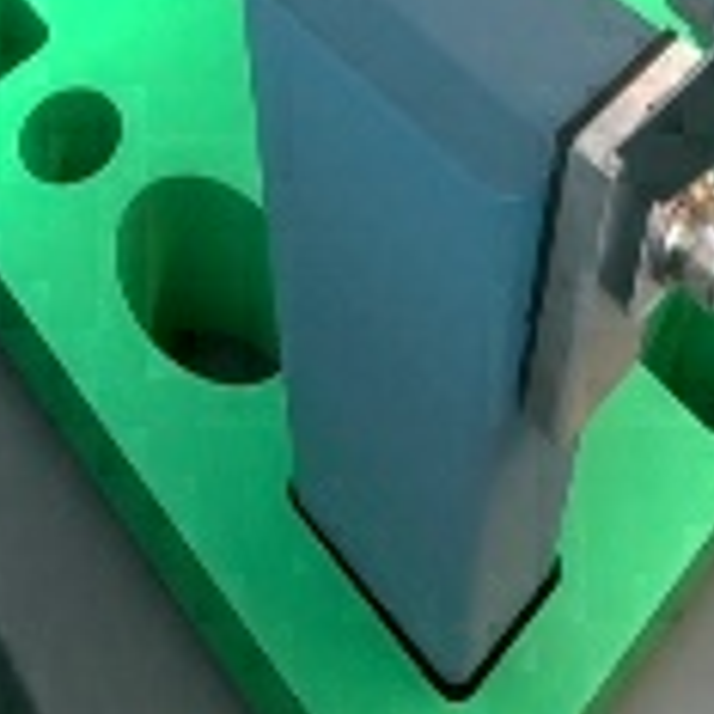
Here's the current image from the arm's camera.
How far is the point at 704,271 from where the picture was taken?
Close to 10.8 cm.
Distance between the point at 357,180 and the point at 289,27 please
Around 1.8 cm.
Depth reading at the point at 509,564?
The camera is 16.8 cm from the point at 509,564.
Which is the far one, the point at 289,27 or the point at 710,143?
The point at 289,27 is further.
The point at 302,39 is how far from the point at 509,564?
Around 7.9 cm, point to point.
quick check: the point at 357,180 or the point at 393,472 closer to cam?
The point at 357,180 is closer.
